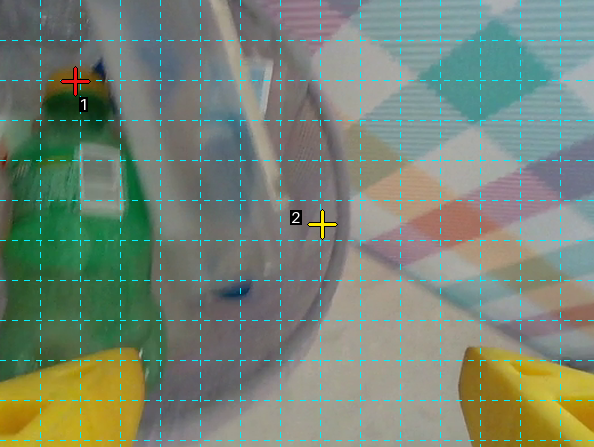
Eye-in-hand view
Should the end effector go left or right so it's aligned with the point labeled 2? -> right
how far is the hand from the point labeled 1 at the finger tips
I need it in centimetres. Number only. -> 19.4
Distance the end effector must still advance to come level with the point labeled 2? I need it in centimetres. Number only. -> 14.9
